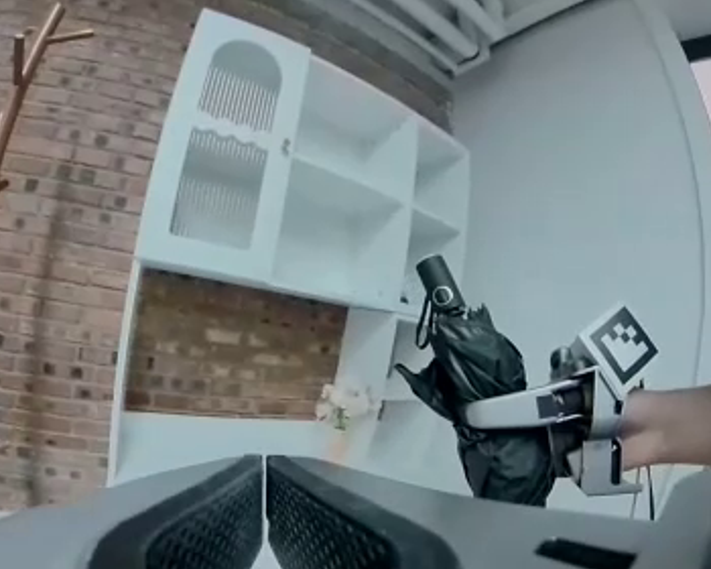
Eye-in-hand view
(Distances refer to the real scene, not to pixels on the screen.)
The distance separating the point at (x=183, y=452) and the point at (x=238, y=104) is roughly 887 millimeters.
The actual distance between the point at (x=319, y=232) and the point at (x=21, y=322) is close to 952 millimeters.
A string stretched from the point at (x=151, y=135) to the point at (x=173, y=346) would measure 655 millimeters.
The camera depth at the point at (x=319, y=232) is 1002 millimeters.
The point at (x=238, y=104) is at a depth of 603 millimeters.
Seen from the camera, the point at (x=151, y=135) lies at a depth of 733 millimeters.
